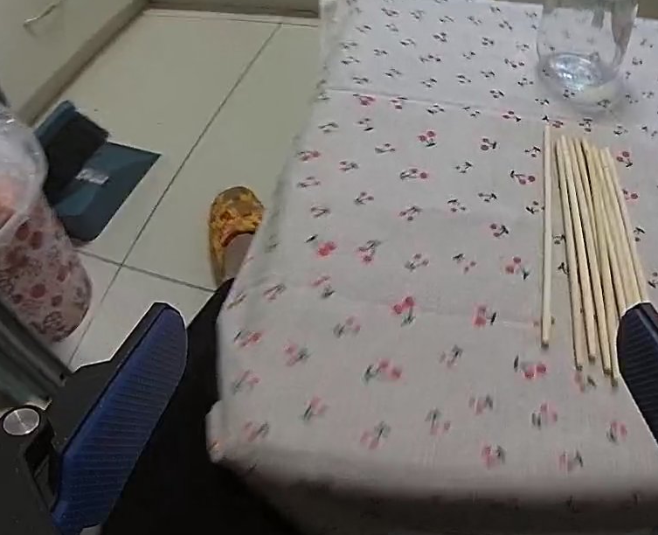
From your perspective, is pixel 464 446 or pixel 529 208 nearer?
pixel 464 446

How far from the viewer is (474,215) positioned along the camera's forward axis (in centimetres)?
35.4

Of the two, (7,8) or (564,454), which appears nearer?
(564,454)

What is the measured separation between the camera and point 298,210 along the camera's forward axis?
0.363m

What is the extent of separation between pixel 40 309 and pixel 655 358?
32.44 inches

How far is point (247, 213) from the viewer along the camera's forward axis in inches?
33.63

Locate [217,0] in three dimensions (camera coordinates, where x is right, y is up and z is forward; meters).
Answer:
(-0.332, 0.725, 1.349)

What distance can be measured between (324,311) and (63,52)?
3.873ft

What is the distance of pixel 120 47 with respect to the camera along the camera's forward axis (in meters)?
1.303

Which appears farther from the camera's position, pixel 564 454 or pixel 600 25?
pixel 600 25

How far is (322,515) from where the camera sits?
281 millimetres

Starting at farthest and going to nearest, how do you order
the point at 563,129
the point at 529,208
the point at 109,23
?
the point at 109,23 > the point at 563,129 > the point at 529,208

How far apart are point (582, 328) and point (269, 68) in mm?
1071

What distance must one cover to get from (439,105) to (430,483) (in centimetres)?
30.1

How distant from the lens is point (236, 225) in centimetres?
84.6

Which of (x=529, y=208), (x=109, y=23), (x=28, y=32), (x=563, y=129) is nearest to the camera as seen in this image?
(x=529, y=208)

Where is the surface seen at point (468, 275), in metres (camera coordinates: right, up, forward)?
(0.085, -0.006, 0.325)

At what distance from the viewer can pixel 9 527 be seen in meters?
0.057

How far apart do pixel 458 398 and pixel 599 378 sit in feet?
0.267

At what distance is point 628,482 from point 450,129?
291mm

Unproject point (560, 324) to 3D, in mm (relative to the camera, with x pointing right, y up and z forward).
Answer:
(135, -38, 299)

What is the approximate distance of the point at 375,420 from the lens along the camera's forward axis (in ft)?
0.898

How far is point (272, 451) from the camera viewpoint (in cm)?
26.5
